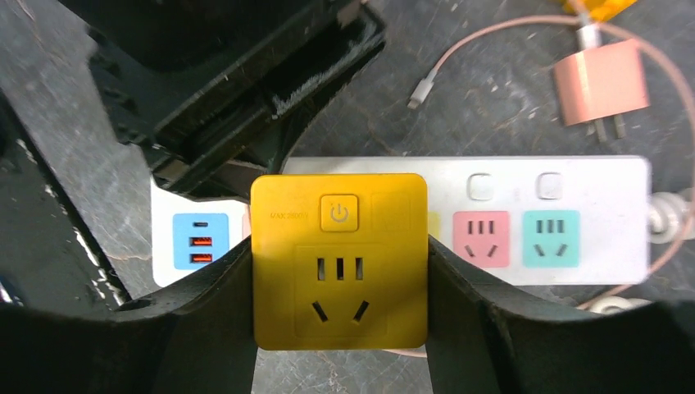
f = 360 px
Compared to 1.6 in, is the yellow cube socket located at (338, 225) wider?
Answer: Yep.
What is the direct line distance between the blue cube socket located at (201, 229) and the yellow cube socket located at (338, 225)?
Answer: 5.0 in.
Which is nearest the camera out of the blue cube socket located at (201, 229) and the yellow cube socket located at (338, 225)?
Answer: The yellow cube socket.
